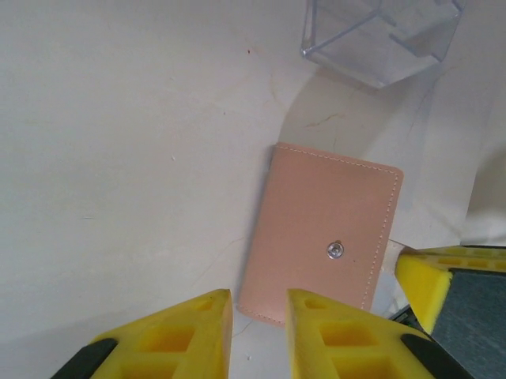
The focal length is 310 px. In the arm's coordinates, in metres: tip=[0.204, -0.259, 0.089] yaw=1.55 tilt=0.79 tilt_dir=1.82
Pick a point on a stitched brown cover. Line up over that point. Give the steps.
Stitched brown cover: pixel (326, 197)
Spot straight below the gripper: (147, 235)
Gap right in the picture ≈ 0.089 m
Gap up in the picture ≈ 0.007 m
Picture right, in the arm's axes = (cos(yaw), sin(yaw)) = (cos(1.55), sin(1.55)) = (0.021, 1.000)
Picture up, in the arm's axes = (-sin(yaw), cos(yaw)) = (-1.000, 0.021)
Move = gap right * picture right + gap up * picture up = 0.089 * (0.021, 1.000) + 0.007 * (-1.000, 0.021) = (-0.005, 0.089) m
New position = tip + move = (0.204, -0.259) + (-0.005, 0.089) = (0.199, -0.170) m
Length of the move = sqrt((-0.005)^2 + 0.089^2) = 0.089 m
Lined up already (within 0.02 m)? 0.089 >= 0.02, so no
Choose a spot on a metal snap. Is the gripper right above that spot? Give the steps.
Metal snap: pixel (336, 249)
Spot straight below the gripper: (147, 235)
Gap right in the picture ≈ 0.086 m
Gap up in the picture ≈ -0.021 m
Picture right, in the arm's axes = (cos(yaw), sin(yaw)) = (cos(1.55), sin(1.55)) = (0.021, 1.000)
Picture up, in the arm's axes = (-sin(yaw), cos(yaw)) = (-1.000, 0.021)
Move = gap right * picture right + gap up * picture up = 0.086 * (0.021, 1.000) + (-0.021) * (-1.000, 0.021) = (0.023, 0.086) m
New position = tip + move = (0.204, -0.259) + (0.023, 0.086) = (0.227, -0.173) m
Length of the move = sqrt(0.023^2 + 0.086^2) = 0.089 m
Lined up (within 0.02 m)? 0.089 >= 0.02, so no
